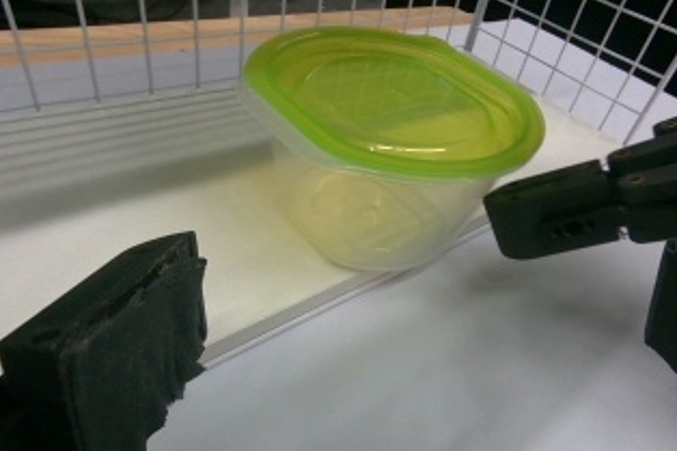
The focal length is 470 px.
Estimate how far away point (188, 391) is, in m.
0.151
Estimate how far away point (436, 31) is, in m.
0.460
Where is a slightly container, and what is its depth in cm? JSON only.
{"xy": [402, 124], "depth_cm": 17.5}
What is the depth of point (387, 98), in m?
0.186
